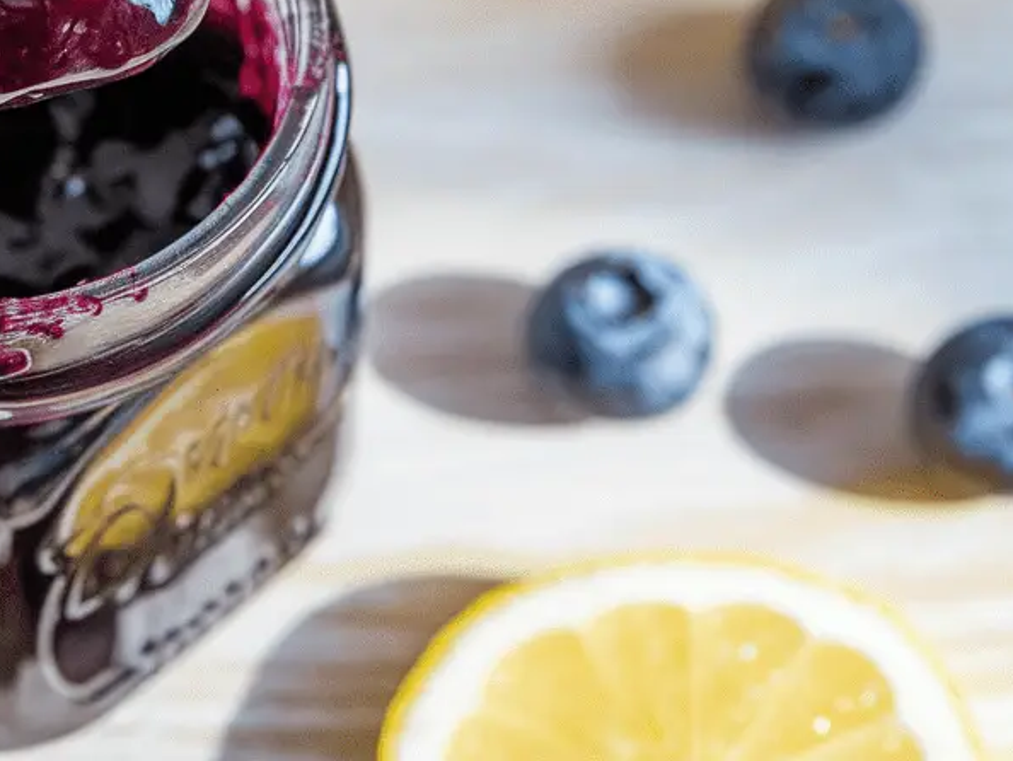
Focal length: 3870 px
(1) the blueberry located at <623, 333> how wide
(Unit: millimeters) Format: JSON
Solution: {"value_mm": 17}
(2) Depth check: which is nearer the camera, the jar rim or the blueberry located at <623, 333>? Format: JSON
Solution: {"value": "jar rim"}
